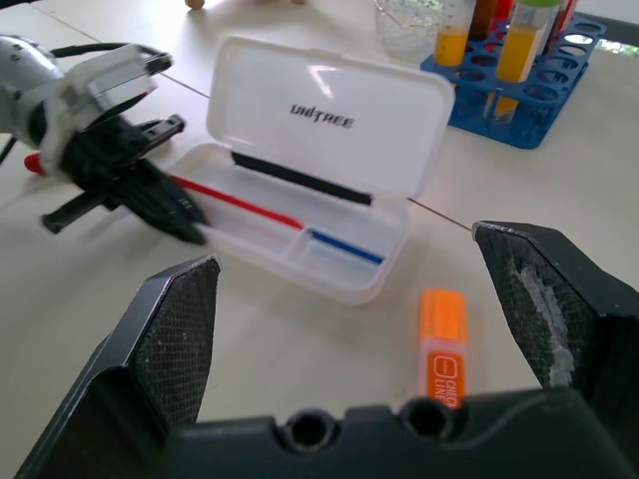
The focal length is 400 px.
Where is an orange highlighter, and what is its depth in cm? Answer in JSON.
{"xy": [445, 343], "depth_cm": 23.0}
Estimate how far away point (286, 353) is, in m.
0.235
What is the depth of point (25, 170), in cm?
33.6
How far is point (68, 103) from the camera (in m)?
0.236
